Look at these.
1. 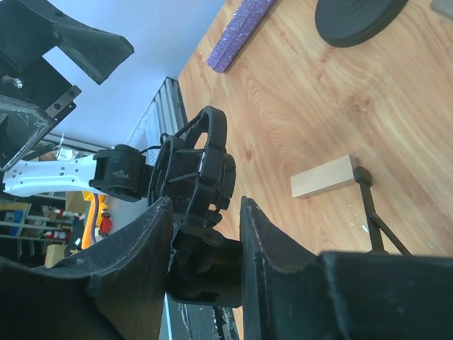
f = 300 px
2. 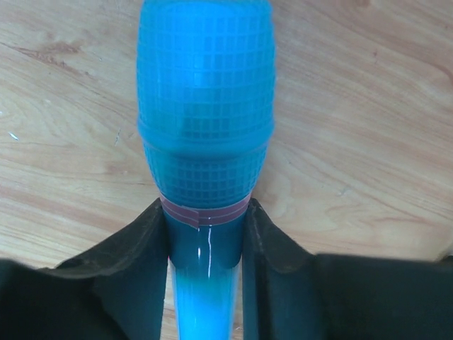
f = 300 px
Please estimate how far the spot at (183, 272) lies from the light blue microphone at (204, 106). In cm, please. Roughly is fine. ~7 centimeters.
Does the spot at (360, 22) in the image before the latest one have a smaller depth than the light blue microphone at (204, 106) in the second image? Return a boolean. False
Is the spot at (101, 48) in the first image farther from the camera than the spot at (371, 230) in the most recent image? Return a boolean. True
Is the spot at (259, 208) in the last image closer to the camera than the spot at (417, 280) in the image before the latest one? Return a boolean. False
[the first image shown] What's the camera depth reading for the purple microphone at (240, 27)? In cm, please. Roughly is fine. ~48 centimeters.
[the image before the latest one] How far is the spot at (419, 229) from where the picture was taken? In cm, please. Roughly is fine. ~25 centimeters.
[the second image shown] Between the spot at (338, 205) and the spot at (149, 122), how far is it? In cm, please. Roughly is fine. ~11 centimeters.
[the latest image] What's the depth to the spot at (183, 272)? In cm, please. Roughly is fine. ~12 centimeters.
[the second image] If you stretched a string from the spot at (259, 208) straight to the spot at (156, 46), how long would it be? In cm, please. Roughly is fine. ~7 centimeters.
